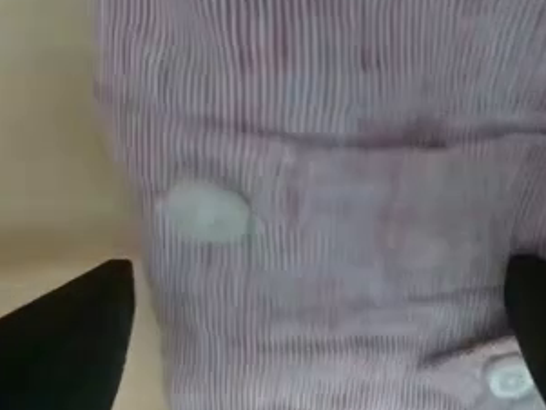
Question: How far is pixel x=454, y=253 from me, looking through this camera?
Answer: Somewhere near 10.2 centimeters.

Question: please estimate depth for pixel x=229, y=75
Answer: 8.4 centimeters.

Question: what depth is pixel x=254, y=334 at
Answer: I'd say 10.7 centimeters.

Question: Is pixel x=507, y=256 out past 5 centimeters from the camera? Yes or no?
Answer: yes

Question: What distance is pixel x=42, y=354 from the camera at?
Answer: Approximately 7.3 centimeters.

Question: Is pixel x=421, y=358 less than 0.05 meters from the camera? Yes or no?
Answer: no

